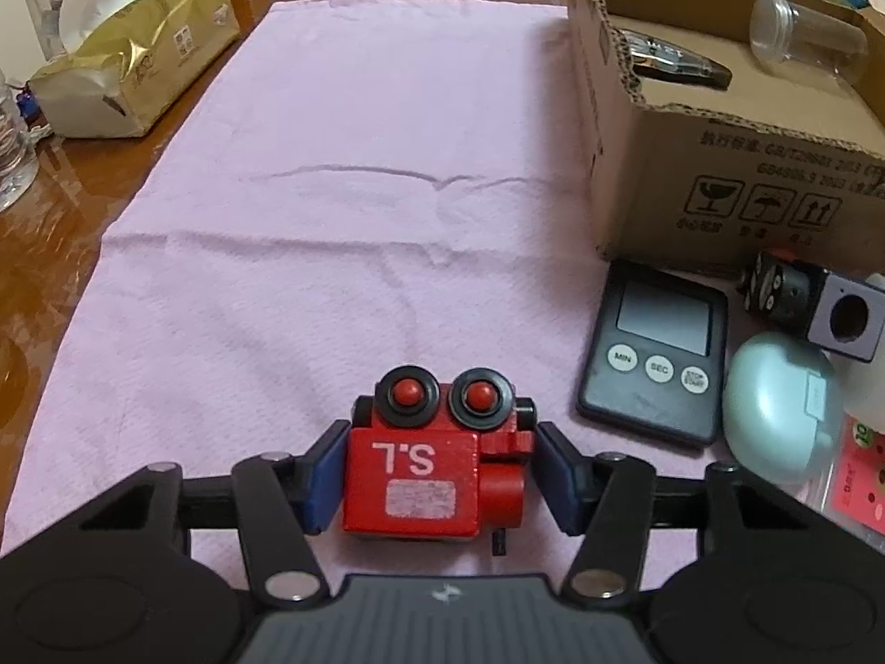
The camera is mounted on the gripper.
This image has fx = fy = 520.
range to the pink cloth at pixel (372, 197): 22.9 cm
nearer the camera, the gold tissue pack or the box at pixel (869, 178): the box
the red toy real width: 4.8 cm
